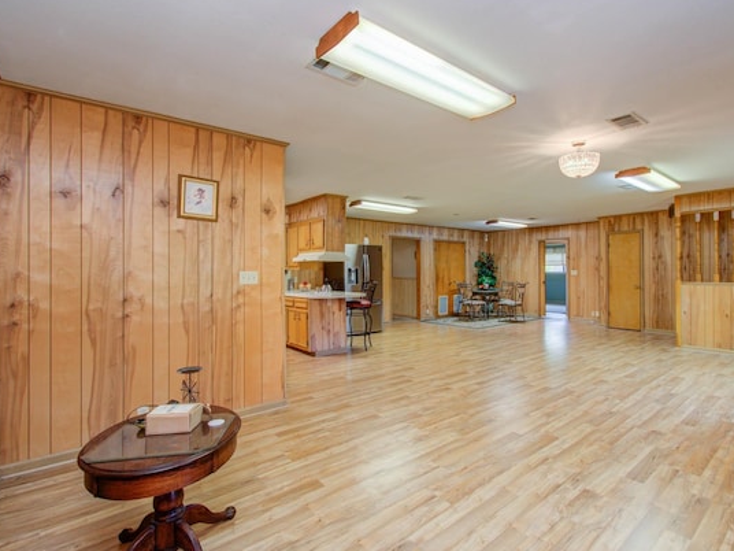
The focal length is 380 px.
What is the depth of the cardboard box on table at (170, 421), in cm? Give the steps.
Edges: (144, 421), (202, 416)
Actual size ≈ 26.9 cm
Apparent size = √((202 - 144)² + (421 - 416)²) = 58 px
Depth = focal length × actual size / apparent size = 380 × 26.9 / 58 = 176.2 cm
